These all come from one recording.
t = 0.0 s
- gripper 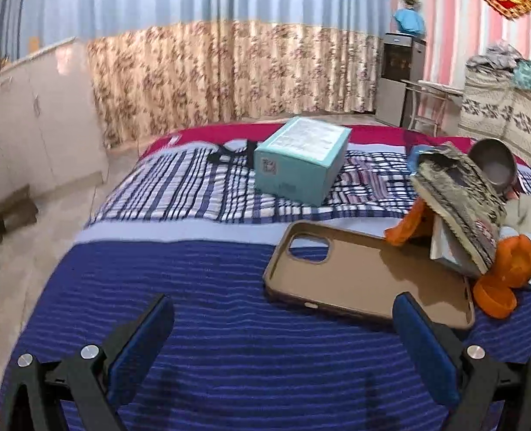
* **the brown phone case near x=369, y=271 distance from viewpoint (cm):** 18.1
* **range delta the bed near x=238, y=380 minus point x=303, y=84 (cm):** -225.9
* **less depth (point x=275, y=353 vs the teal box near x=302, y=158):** point x=275, y=353
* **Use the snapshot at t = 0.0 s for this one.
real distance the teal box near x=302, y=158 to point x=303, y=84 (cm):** 249.8
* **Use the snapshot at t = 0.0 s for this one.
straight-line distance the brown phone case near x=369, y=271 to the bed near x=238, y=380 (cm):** 11.7
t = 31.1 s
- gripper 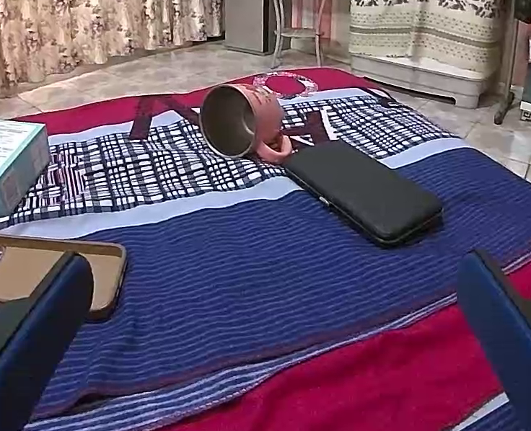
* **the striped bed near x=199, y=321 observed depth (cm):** 28.9
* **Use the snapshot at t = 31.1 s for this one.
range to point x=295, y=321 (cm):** 29.3
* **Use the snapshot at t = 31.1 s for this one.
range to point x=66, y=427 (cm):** 21.7
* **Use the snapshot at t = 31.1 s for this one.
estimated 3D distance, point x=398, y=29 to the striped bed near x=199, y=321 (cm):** 210.2
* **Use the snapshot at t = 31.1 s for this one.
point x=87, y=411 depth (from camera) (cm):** 22.8
